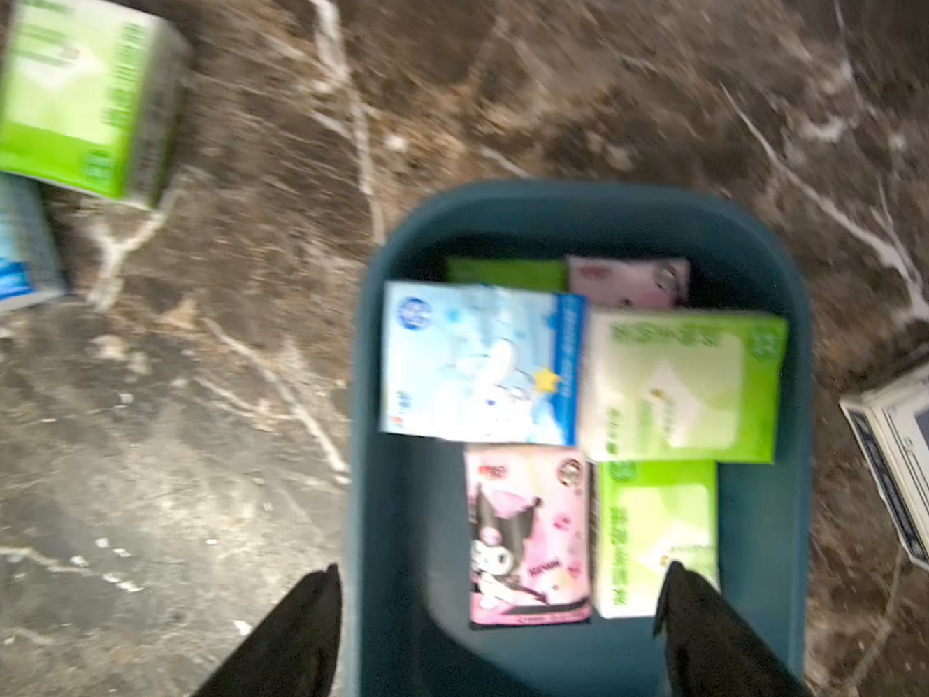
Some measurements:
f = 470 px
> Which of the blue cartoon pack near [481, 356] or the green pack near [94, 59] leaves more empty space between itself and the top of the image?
The blue cartoon pack
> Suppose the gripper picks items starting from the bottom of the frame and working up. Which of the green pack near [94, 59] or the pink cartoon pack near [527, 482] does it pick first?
The pink cartoon pack
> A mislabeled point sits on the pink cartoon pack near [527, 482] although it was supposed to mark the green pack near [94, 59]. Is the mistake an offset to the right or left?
Right
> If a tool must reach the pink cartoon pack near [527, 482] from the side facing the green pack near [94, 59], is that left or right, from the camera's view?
Left
